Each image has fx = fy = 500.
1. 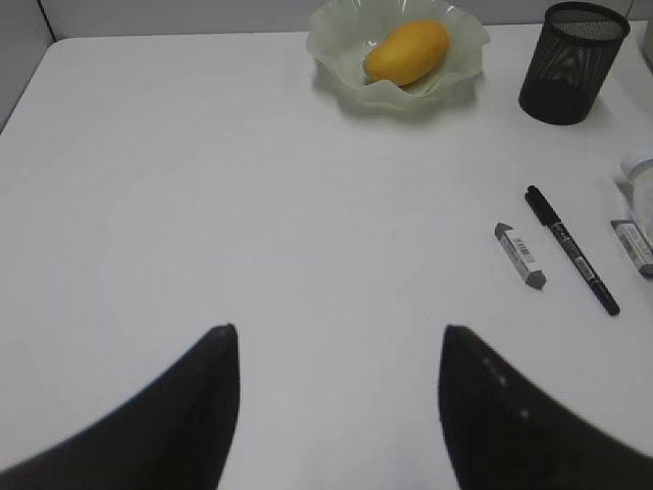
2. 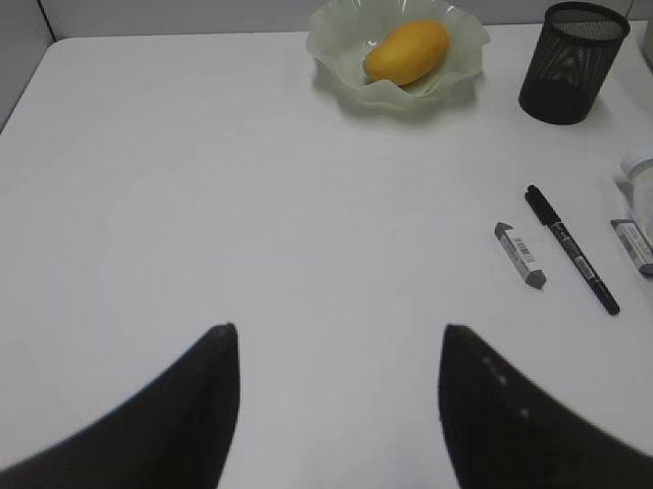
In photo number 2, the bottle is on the right.
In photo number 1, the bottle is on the right.
